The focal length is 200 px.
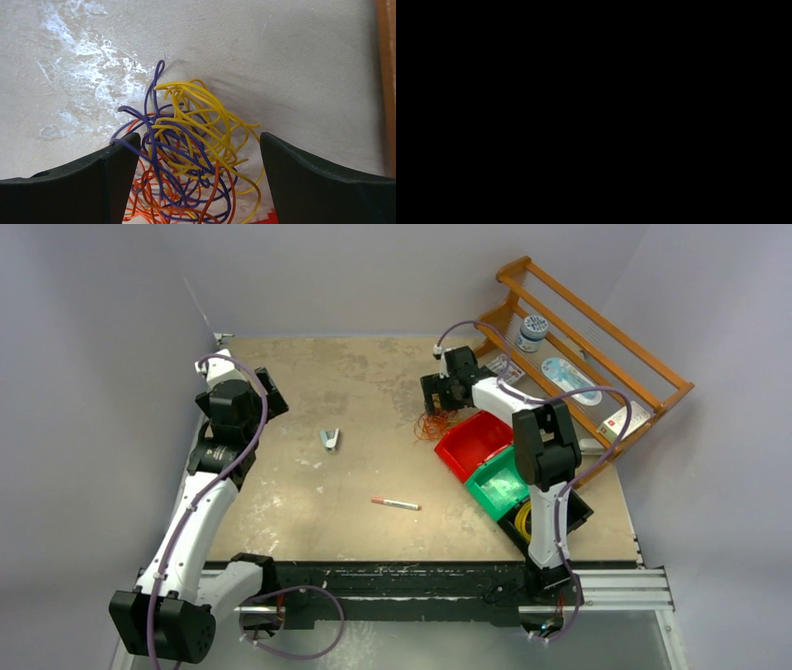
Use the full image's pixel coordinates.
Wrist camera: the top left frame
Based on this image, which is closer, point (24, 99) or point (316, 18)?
point (316, 18)

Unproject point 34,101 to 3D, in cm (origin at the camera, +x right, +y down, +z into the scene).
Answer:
(-14.1, -1.1, 16.8)

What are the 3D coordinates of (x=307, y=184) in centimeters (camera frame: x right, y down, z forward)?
(4.4, 2.9, 8.3)

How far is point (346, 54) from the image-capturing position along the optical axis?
5.72 inches

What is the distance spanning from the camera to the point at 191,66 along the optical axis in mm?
154

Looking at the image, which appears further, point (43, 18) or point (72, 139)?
point (72, 139)

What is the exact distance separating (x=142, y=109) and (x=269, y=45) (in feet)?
0.36

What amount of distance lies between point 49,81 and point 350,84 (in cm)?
23.7

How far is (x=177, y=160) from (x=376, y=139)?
161 mm

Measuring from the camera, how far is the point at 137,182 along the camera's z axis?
18.1 cm

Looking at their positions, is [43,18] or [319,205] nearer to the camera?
[319,205]

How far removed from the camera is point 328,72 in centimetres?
14.9

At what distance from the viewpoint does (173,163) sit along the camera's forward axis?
159 millimetres

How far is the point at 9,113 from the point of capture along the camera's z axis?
172 millimetres

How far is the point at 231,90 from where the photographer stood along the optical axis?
15.7 cm

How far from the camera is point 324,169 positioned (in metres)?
0.08

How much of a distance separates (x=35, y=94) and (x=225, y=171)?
17.1 centimetres
